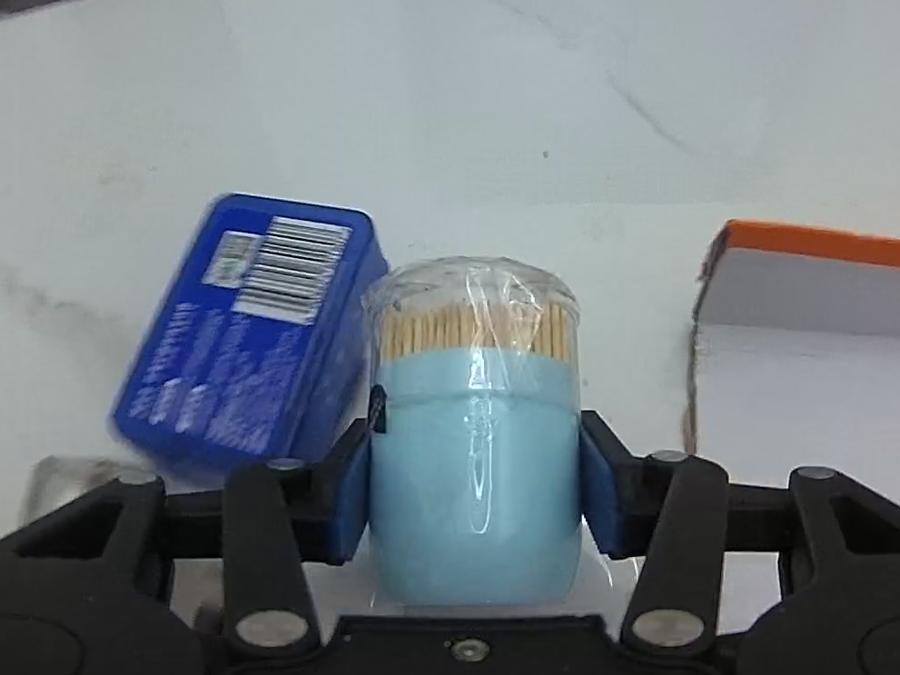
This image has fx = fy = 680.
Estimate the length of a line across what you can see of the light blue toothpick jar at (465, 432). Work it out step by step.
Physical size ≈ 3.7 cm
Endpoints: (375, 432), (578, 432)
Apparent size = 578 - 375 = 203 px
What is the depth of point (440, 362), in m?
0.119
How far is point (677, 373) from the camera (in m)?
0.203
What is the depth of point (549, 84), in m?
0.281
